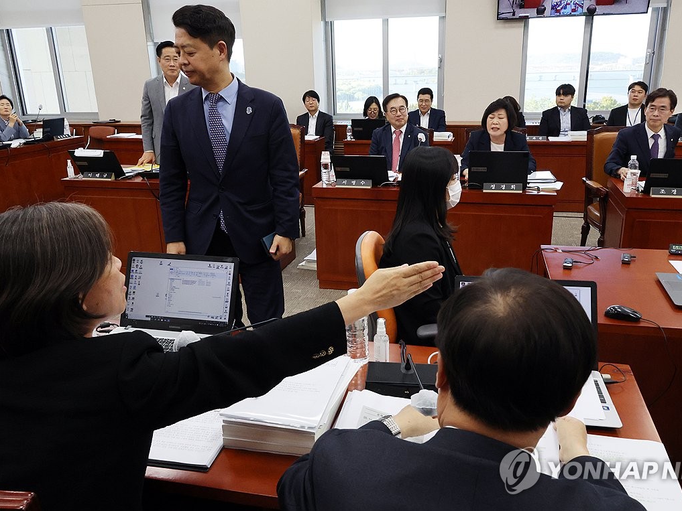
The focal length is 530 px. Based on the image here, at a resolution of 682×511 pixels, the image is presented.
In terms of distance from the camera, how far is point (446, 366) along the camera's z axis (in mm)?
784

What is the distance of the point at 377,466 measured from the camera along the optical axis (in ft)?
2.43

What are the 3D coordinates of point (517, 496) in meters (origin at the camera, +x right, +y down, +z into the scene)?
(0.23, 0.31, 0.67)

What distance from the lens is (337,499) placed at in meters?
0.75

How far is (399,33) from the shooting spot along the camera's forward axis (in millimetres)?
7900

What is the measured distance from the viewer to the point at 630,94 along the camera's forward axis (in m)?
6.17

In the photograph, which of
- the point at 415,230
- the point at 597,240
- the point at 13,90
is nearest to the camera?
the point at 415,230

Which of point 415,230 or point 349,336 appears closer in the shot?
point 349,336

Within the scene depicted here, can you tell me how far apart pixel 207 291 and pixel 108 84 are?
25.8ft

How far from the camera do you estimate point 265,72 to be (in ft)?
25.2

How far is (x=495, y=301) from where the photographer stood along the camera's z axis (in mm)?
747

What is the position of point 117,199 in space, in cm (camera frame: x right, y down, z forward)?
(-175, -44, 414)

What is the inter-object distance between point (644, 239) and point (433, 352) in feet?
8.14

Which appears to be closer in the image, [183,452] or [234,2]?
[183,452]

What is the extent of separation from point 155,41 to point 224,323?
7.80m

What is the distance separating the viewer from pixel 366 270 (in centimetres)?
190

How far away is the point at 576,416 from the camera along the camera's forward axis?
1.30 meters

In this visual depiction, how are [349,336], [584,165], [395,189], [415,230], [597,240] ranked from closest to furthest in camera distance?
[349,336], [415,230], [395,189], [597,240], [584,165]

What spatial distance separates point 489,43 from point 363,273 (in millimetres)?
6436

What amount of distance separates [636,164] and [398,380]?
3284mm

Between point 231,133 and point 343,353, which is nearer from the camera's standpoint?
point 343,353

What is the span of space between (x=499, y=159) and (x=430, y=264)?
269cm

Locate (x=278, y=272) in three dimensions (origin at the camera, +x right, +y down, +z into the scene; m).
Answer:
(-0.30, 0.08, 2.51)
